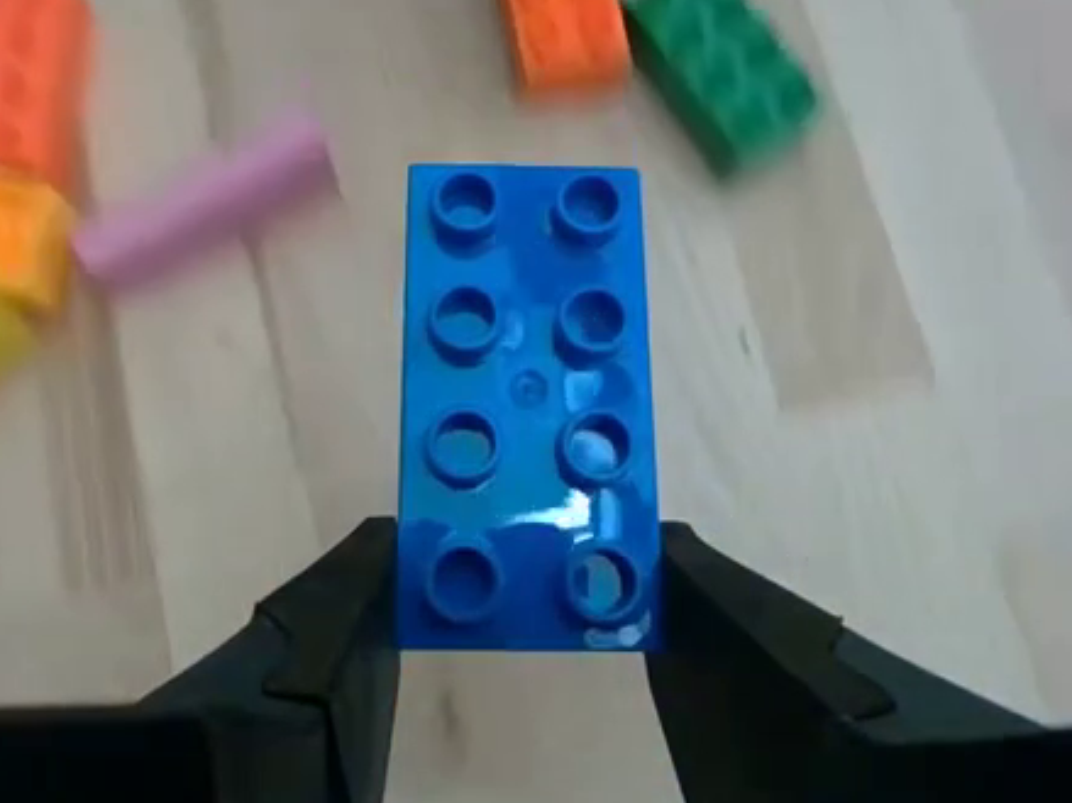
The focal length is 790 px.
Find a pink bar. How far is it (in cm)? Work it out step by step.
Location: (230, 191)
Opposite edges: (83, 267), (325, 146)
Span in the image = √((325 - 83)² + (267 - 146)²) = 271 px
Actual span ≈ 7.5 cm
Depth = focal length × actual span / span in the image = 790 × 7.5 / 271 = 21.9 cm
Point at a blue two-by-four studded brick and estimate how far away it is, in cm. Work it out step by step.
Location: (531, 555)
Opposite edges: (527, 167), (527, 648)
Span in the image = 648 - 167 = 481 px
Actual span ≈ 6.3 cm
Depth = focal length × actual span / span in the image = 790 × 6.3 / 481 = 10.3 cm
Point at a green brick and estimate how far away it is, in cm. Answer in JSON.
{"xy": [714, 59], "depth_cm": 23.1}
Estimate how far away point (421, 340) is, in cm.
10.1
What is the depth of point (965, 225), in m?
0.242
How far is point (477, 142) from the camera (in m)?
0.249
